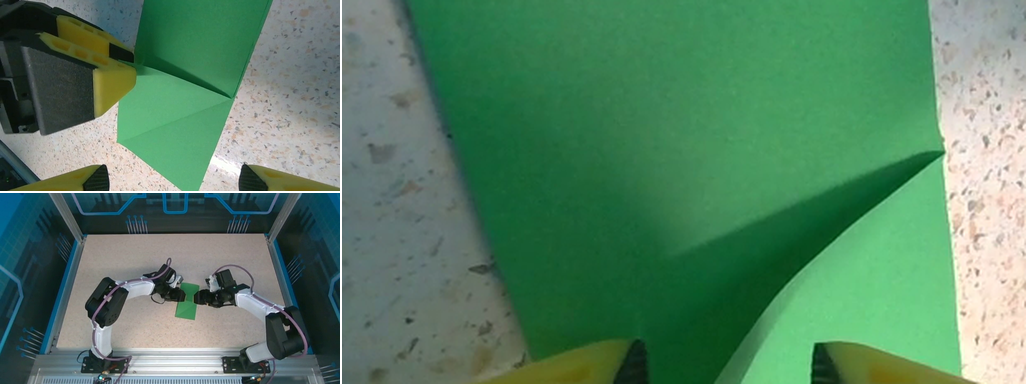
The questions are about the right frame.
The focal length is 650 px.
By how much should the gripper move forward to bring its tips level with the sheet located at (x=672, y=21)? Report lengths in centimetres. 3.2
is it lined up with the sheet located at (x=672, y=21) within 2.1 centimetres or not no
